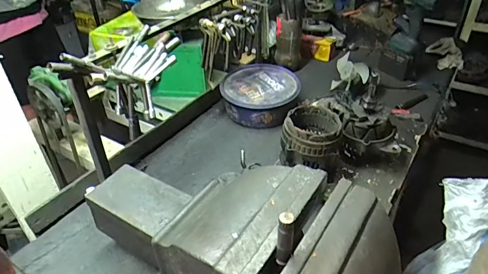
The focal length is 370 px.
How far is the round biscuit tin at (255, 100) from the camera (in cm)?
110.5
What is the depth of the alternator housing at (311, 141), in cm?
81.3
